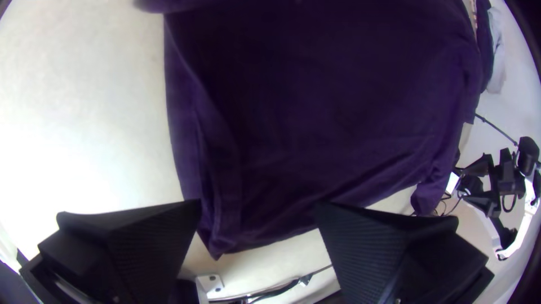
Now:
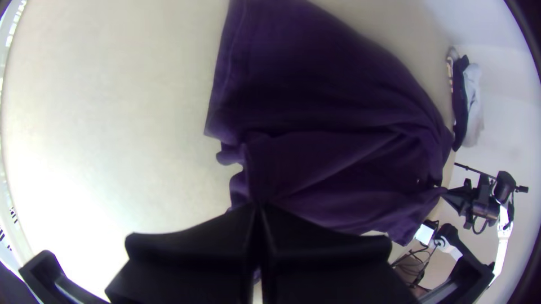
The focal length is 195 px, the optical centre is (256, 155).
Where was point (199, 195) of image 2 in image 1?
[130, 96]
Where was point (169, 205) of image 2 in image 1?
[91, 123]
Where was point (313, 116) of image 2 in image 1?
out of view
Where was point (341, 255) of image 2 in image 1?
on the gripper
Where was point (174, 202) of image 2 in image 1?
[96, 117]
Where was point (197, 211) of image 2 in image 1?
[132, 127]
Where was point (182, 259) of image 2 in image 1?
on the gripper
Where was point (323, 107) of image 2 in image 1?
out of view
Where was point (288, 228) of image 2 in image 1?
on the gripper
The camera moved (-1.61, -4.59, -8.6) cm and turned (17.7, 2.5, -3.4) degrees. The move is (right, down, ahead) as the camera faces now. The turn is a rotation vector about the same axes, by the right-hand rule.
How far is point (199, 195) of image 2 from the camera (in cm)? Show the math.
In image 1: (130, 96)
Lens distortion: too large to triangulate
Depth by eye ~ 17.2 cm
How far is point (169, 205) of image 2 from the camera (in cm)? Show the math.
In image 1: (91, 123)
Lens distortion: too large to triangulate
Depth by eye ~ 16.4 cm
